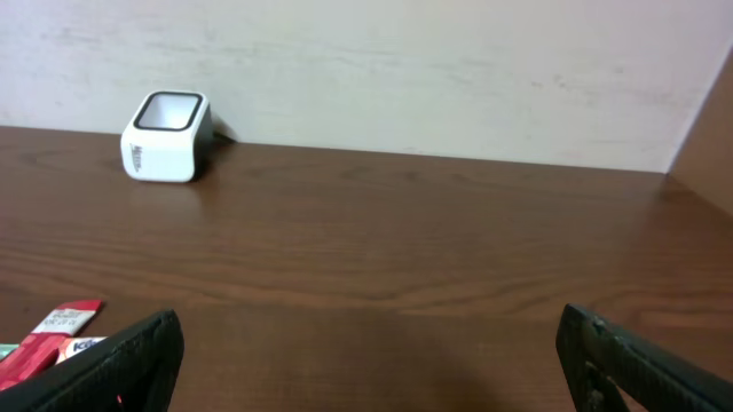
Compared with the jaws, is the red packet seen at column 31, row 358 on the left or the right?
=> left
How far should the end effector advance along its axis to be level with the red packet seen at column 31, row 358? Round it. Don't use digits.
=> eleven centimetres
